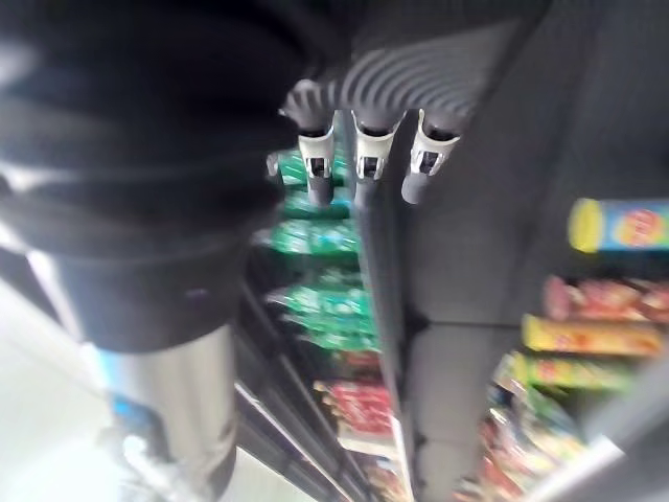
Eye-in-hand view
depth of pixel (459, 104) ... 8.5 cm
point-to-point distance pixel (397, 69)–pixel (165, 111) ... 5.2 cm
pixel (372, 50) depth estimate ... 6.6 cm
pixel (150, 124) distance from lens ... 4.8 cm
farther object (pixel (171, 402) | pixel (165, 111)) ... Pixel (171, 402)
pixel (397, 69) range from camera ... 7.2 cm
